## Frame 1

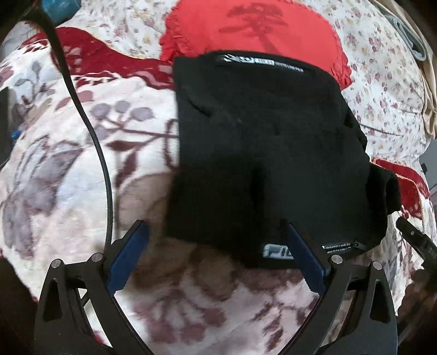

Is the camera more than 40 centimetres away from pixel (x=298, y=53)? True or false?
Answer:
false
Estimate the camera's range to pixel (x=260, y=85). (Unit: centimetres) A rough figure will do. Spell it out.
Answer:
twenty-three centimetres
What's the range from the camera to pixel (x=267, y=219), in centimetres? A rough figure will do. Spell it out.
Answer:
twelve centimetres
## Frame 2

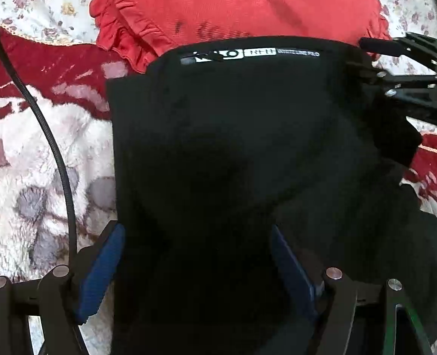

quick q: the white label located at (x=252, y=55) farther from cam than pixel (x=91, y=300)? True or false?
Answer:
true
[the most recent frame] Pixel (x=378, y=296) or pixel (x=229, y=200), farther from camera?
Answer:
pixel (x=229, y=200)
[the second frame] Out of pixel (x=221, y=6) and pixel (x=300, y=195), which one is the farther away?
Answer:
pixel (x=221, y=6)
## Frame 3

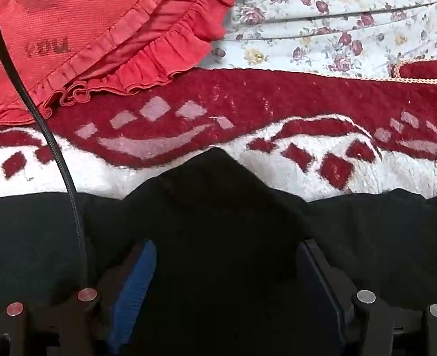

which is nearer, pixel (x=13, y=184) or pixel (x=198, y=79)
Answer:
pixel (x=13, y=184)
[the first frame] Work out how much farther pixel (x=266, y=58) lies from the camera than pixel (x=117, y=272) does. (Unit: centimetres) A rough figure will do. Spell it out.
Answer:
fifteen centimetres
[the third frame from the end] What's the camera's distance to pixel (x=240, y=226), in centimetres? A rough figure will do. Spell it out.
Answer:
twelve centimetres
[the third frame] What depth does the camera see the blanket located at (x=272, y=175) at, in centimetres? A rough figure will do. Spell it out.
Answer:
seventeen centimetres
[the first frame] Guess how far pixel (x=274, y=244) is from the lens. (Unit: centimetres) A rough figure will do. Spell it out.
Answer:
twelve centimetres
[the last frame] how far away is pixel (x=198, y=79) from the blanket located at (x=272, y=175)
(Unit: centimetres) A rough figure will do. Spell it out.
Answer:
twelve centimetres
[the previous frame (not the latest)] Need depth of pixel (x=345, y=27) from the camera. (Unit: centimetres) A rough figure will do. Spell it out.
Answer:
twenty centimetres
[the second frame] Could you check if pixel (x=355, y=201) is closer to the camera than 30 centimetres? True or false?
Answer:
true
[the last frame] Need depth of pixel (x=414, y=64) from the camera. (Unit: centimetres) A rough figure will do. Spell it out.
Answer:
thirty-two centimetres
